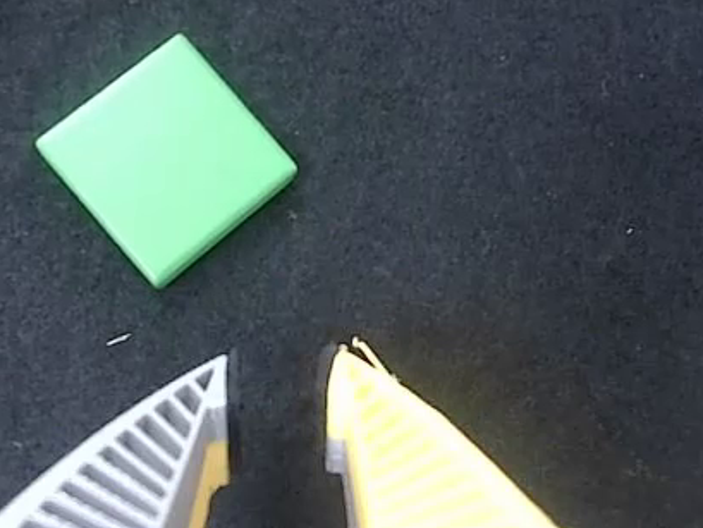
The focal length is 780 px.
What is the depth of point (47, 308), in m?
0.143
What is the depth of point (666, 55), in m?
0.160
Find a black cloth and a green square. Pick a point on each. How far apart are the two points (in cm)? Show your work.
Black cloth: at (645, 116), depth: about 15.8 cm
Green square: at (169, 155), depth: about 14.0 cm
Difference across the image: about 9.4 cm
Depth difference = 15.8 - 14.0 = 1.8 cm
Distance = sqrt(difference across the image^2 + depth difference^2) = sqrt(9.4^2 + 1.8^2) = 9.6 cm
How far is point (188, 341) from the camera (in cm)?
14.4
